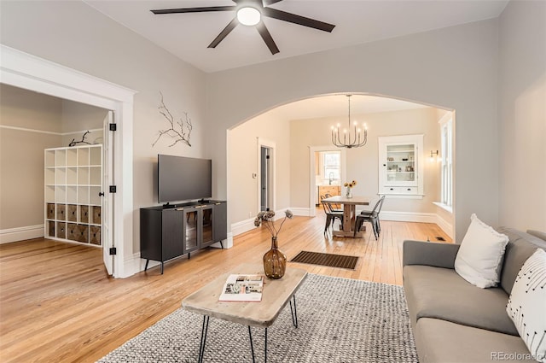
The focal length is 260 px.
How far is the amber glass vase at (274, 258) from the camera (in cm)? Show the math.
Endpoints: (274, 236), (274, 279)
Actual span ≈ 33.0 cm
Apparent span = 279 - 236 = 43 px
Distance = focal length · actual span / apparent span = 260 · 33.0 / 43 = 199.5 cm
